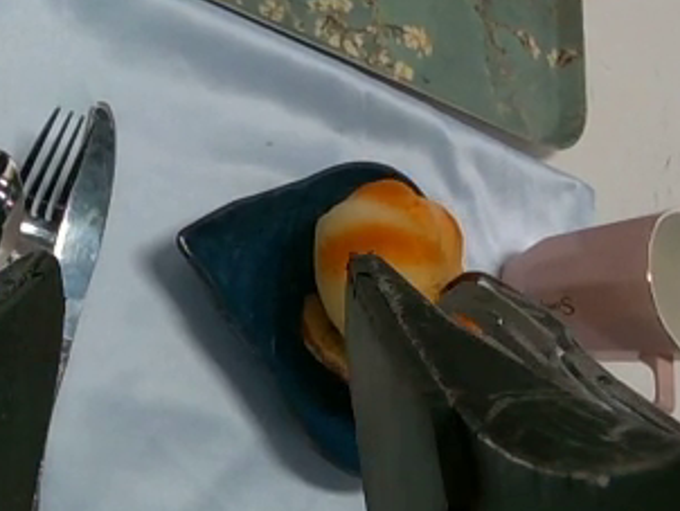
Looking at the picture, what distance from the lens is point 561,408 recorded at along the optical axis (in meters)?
0.09

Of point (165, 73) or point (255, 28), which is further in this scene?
point (255, 28)

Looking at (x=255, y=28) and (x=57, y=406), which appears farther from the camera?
(x=255, y=28)

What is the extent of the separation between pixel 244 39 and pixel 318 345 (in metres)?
0.16

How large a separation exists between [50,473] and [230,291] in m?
0.11

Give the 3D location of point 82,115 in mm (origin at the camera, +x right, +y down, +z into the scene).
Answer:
(-119, -64, 394)

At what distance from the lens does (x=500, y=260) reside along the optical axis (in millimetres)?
582

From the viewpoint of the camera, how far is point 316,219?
44.3 cm

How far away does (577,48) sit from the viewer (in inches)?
26.14

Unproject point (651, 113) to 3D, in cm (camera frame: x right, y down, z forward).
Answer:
(25.5, -11.8, 75.3)

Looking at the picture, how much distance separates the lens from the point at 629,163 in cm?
71.3

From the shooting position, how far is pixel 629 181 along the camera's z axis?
2.323 feet

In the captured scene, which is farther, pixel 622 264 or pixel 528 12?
pixel 528 12

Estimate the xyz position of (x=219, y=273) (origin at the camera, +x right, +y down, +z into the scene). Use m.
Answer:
(-0.055, 0.008, 0.402)

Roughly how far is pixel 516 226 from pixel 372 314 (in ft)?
1.61

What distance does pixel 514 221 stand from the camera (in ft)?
1.95

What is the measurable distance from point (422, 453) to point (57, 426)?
0.32 metres

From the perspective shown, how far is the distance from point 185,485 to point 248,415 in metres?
0.05

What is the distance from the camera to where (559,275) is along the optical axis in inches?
21.21

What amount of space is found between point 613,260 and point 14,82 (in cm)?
33.3

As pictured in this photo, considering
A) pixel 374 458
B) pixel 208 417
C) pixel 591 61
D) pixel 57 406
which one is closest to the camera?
pixel 374 458

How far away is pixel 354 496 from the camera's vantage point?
18.61 inches

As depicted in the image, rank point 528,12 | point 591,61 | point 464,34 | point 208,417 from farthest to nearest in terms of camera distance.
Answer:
point 591,61 > point 528,12 > point 464,34 > point 208,417
